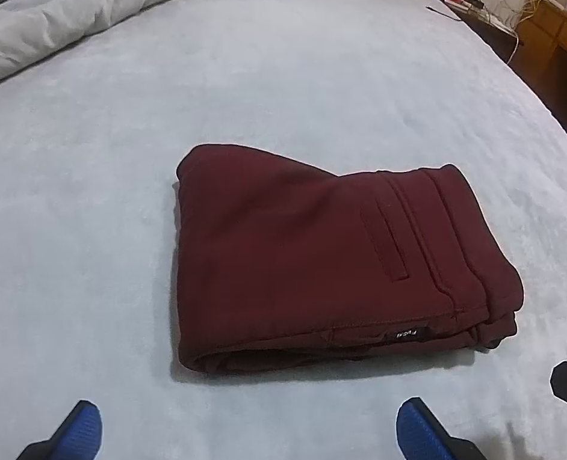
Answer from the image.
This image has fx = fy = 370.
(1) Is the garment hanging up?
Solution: No, it is lying on the bed.
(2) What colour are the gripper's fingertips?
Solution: The gripper's fingertips are blue and black.
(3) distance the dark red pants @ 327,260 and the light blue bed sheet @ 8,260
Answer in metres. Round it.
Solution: 0.28 m
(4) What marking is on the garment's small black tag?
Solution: Small white lettering
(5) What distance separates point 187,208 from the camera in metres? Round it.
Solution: 0.32 m
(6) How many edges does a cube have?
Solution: A cube has twelve edges.
